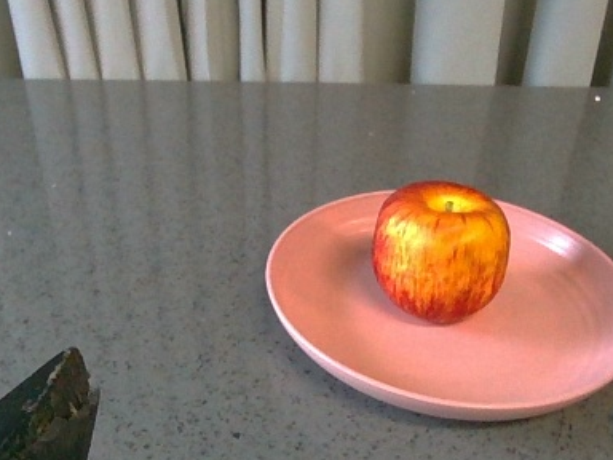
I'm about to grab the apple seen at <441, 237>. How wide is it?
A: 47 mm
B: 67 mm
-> B
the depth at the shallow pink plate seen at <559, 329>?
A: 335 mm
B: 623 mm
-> A
